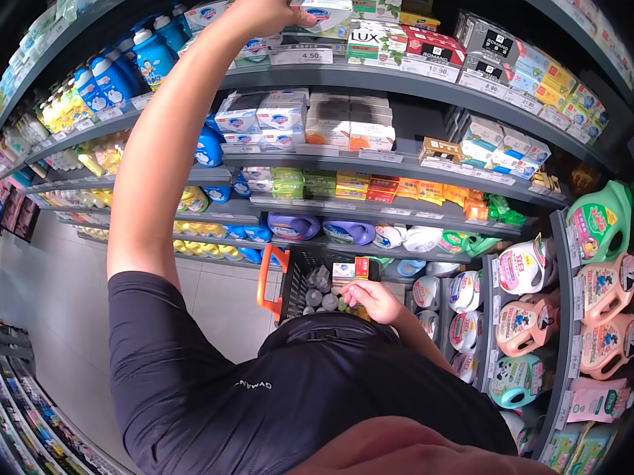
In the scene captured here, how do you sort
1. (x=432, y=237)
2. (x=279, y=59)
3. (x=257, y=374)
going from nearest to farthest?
1. (x=257, y=374)
2. (x=279, y=59)
3. (x=432, y=237)

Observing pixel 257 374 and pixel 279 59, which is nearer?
pixel 257 374

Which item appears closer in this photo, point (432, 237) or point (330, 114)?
point (330, 114)

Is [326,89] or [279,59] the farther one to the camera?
[326,89]

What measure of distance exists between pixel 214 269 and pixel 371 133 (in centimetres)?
153.6

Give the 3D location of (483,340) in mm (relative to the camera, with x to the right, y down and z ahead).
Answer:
(621, 379, 686)

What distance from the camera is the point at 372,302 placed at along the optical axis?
449 mm

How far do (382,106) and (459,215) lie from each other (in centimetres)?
49.2

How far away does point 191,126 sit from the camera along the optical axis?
0.649 ft

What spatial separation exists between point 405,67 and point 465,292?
957 millimetres

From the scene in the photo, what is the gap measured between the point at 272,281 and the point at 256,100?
126.6 cm

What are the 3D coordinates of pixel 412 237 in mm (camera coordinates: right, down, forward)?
(430, 2, 1039)

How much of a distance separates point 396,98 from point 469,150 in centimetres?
25.6

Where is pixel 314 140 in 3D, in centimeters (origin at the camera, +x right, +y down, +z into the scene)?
(-0.3, -22.0, 52.6)

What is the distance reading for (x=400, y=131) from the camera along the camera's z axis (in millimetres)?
569

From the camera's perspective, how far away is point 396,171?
650 millimetres

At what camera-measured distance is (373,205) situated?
0.78 meters

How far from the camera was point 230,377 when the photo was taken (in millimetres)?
247

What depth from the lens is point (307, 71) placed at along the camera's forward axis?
325mm

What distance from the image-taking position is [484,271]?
74.4 centimetres

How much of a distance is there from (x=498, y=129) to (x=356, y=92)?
376 millimetres

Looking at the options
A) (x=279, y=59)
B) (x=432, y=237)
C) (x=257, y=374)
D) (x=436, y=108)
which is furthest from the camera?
(x=432, y=237)

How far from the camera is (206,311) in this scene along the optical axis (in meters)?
1.56
